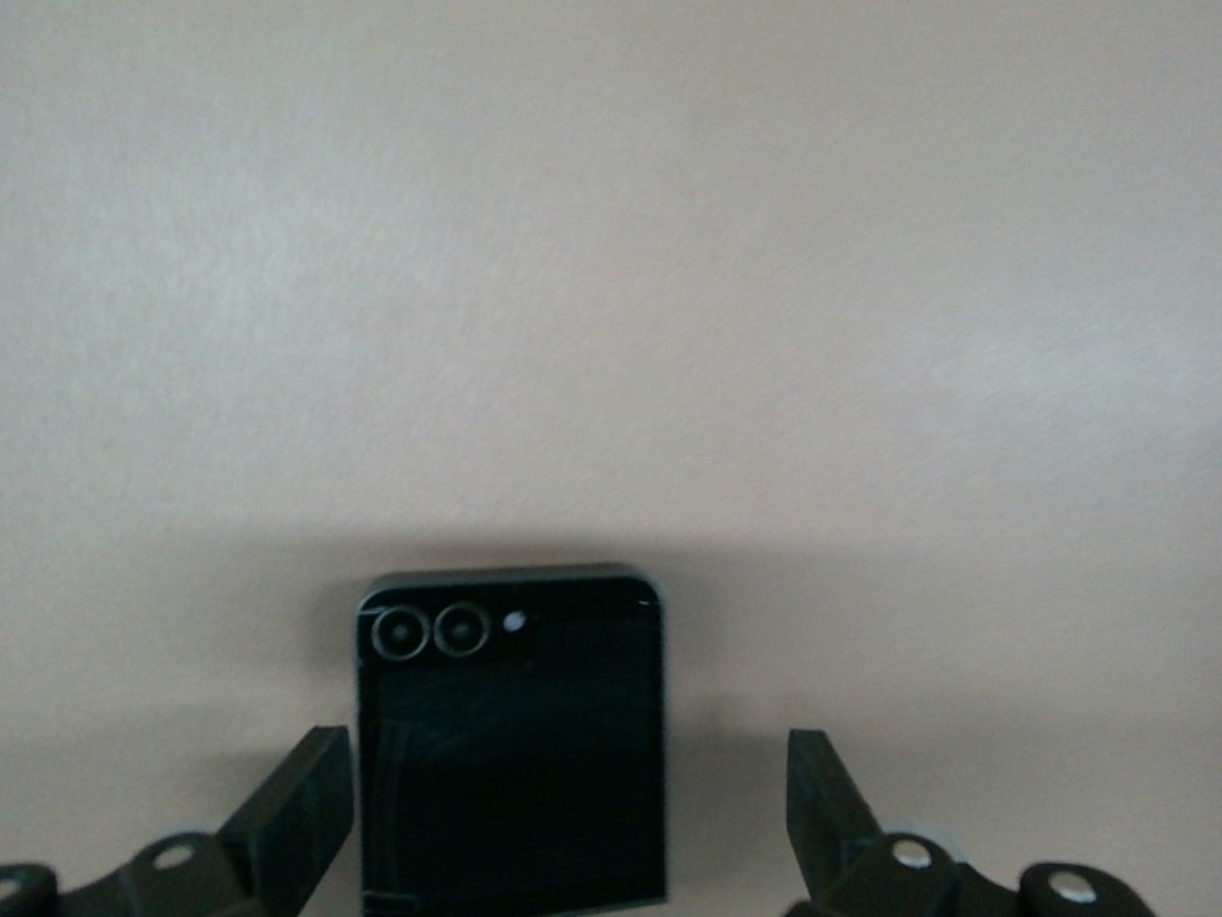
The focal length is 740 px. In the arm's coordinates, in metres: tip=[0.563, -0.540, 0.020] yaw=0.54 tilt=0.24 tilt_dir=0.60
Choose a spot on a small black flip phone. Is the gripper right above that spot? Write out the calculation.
Small black flip phone: at (514, 746)
Where the gripper would land: (570, 746)
Offset right in the picture ≈ -0.013 m
Offset up in the picture ≈ 0.008 m
Picture right, in the arm's axes = (cos(yaw), sin(yaw)) = (cos(0.54), sin(0.54)) = (0.858, 0.514)
Picture up, in the arm's axes = (-sin(yaw), cos(yaw)) = (-0.514, 0.858)
Move = offset right × picture right + offset up × picture up = -0.013 × (0.858, 0.514) + 0.008 × (-0.514, 0.858) = (-0.015, 0.000) m
New position = tip + move = (0.563, -0.540) + (-0.015, 0.000) = (0.548, -0.540) m
Distance to move = √((-0.015)² + 0.000²) = 0.015 m
Lined up (within 0.02 m)? 0.015 < 0.02, so yes
